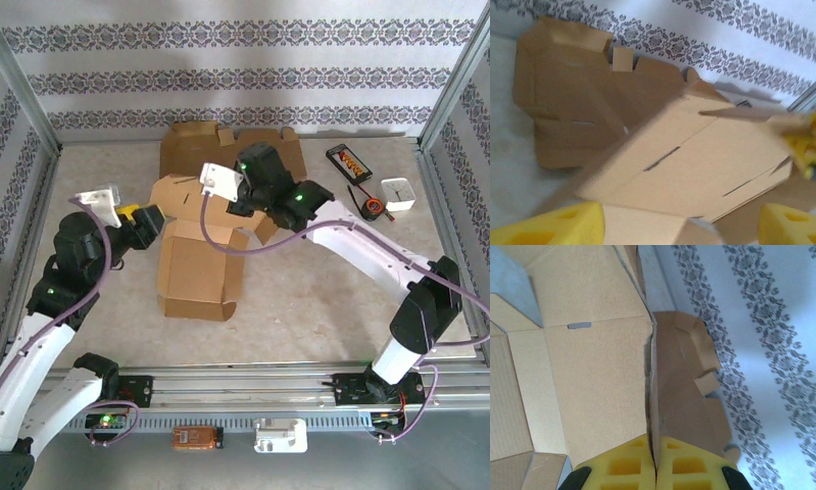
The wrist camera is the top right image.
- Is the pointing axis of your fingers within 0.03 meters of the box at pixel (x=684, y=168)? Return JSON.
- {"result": false}
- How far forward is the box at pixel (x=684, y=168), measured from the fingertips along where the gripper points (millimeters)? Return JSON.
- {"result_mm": 135}
